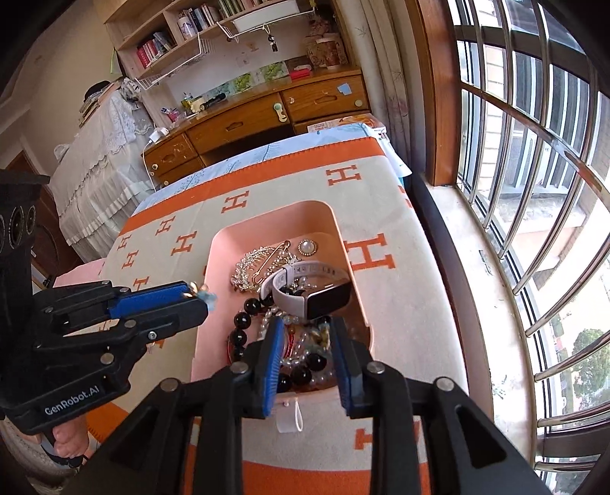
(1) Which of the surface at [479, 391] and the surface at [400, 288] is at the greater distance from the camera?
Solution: surface at [479, 391]
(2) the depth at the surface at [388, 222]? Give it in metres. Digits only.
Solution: 0.239
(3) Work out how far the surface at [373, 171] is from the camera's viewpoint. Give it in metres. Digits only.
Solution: 0.302
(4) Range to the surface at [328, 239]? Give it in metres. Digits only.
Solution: 0.243
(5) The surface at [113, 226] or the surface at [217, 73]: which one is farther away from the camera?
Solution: surface at [113, 226]
